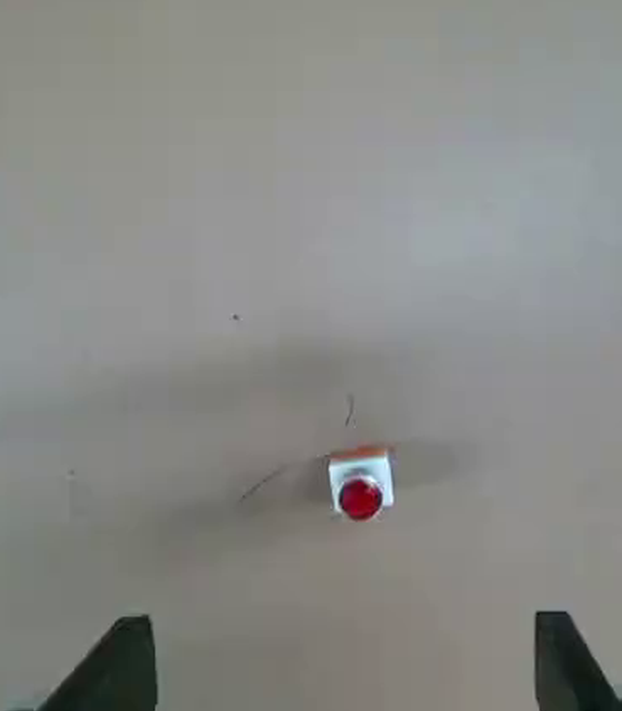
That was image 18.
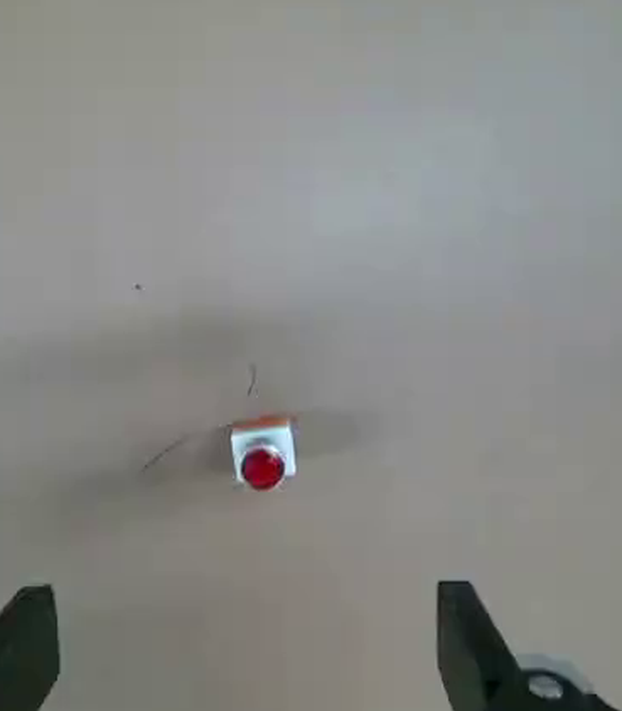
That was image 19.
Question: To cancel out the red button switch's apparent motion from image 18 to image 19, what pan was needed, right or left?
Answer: left

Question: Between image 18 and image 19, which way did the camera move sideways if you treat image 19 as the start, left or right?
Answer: left

